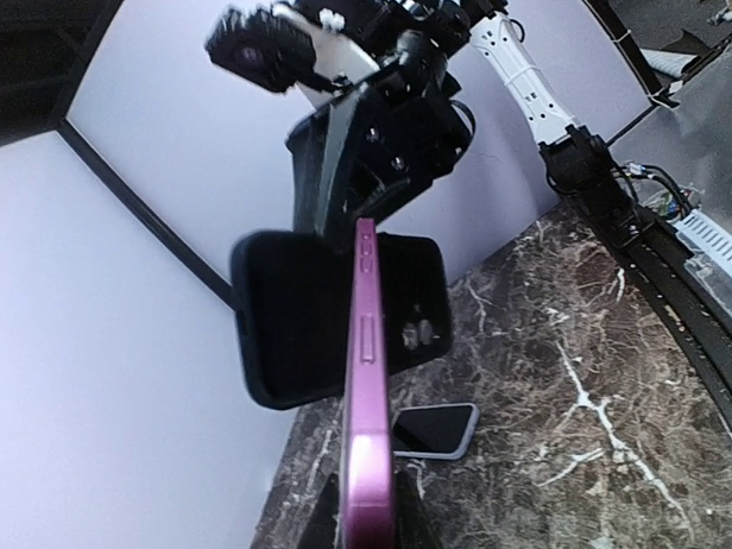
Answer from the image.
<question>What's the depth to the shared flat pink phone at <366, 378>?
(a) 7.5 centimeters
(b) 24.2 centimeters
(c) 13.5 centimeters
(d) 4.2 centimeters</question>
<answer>(a)</answer>
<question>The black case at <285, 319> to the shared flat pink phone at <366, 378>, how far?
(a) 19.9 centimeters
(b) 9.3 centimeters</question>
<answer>(b)</answer>
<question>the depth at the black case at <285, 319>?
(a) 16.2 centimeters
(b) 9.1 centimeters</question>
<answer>(a)</answer>
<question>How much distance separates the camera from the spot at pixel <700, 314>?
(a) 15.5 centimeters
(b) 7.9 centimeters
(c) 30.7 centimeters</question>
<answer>(c)</answer>
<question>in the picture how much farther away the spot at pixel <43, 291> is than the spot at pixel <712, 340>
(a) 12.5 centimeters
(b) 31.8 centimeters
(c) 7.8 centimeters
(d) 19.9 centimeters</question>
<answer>(b)</answer>
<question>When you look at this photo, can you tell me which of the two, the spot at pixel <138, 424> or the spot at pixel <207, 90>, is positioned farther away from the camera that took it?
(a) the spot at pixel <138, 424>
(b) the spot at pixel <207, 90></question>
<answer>(b)</answer>
